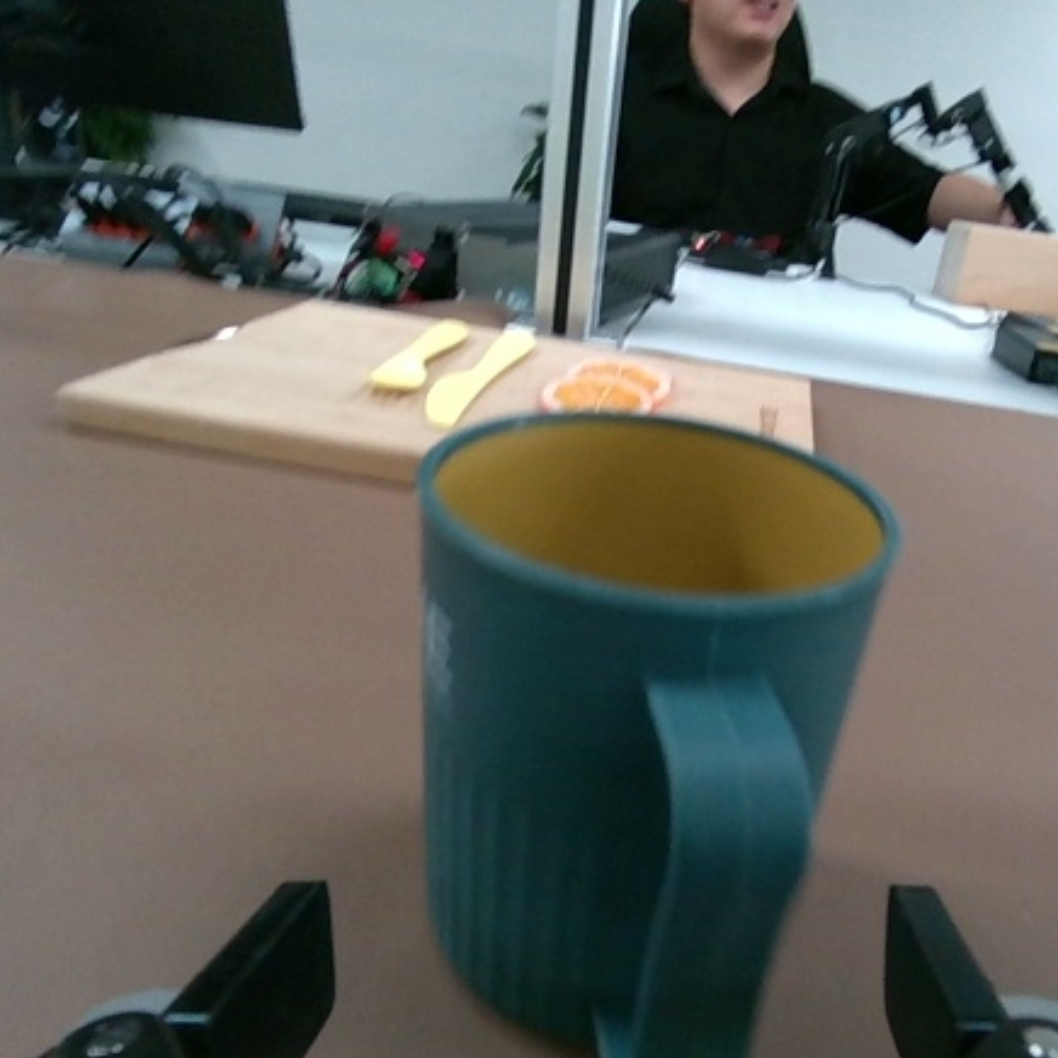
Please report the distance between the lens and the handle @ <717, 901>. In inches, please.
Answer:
Around 4.9 inches.
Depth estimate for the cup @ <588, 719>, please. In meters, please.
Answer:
Around 0.135 meters.
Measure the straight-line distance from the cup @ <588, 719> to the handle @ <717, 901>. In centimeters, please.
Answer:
Around 3.1 centimeters.
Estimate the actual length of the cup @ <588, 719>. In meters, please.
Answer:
Around 0.120 meters.
